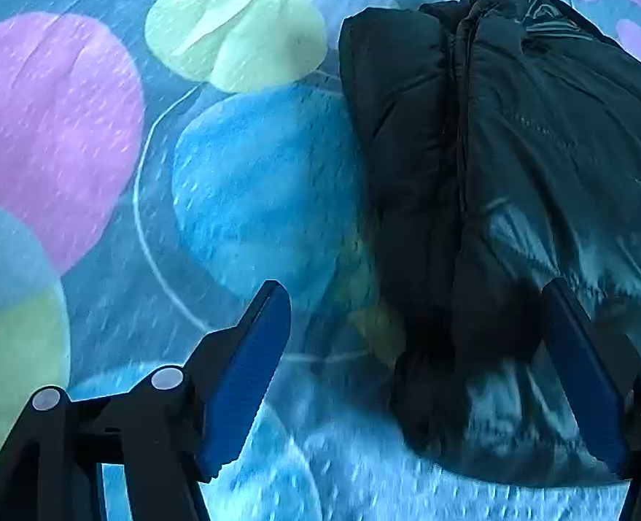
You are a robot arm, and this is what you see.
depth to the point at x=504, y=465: 4.9 inches
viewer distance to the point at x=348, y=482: 5.4 inches
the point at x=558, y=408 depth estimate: 4.5 inches
